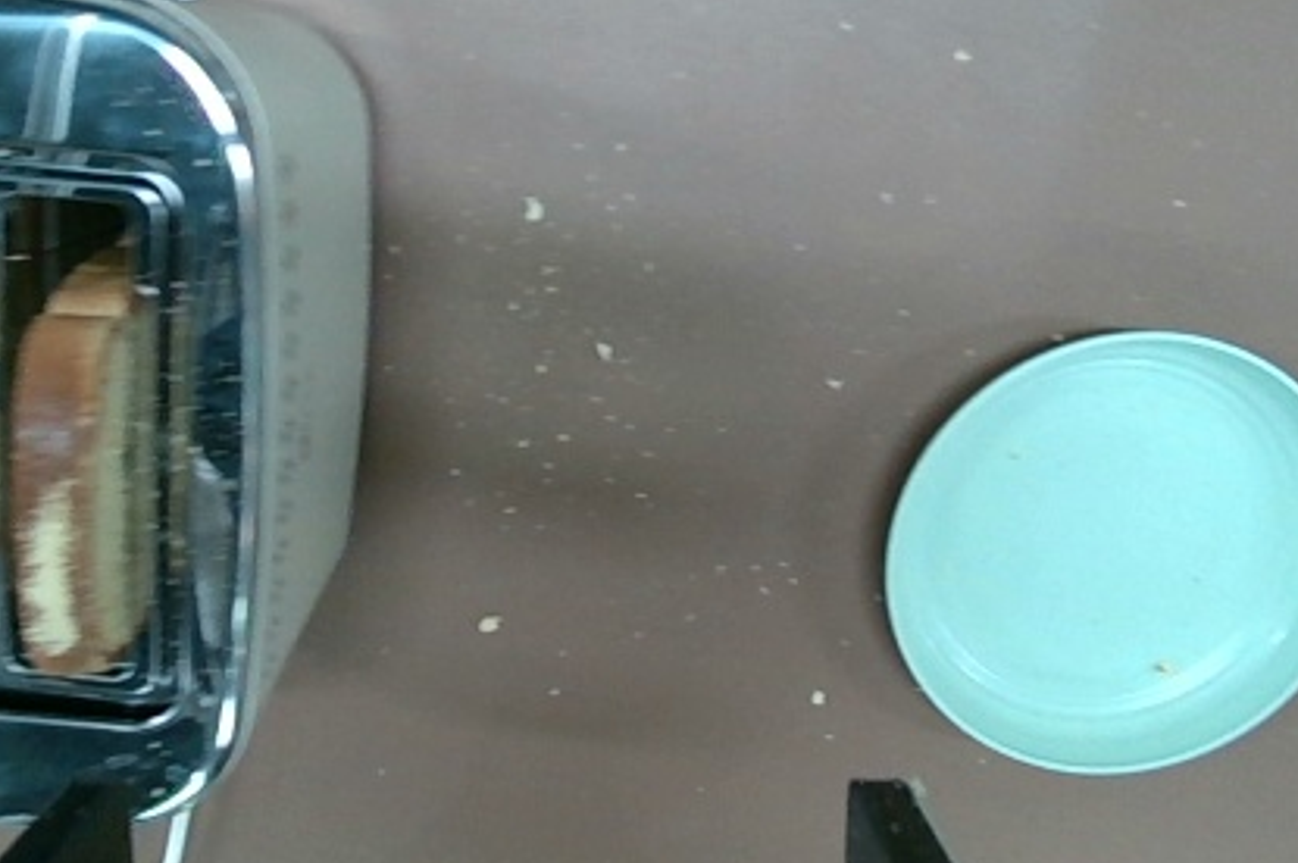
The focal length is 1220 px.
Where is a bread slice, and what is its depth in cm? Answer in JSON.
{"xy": [82, 398], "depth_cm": 28.8}
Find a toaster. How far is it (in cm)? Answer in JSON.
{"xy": [64, 117], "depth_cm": 30.8}
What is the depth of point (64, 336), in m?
0.295
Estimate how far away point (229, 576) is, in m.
0.343
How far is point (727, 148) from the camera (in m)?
0.489
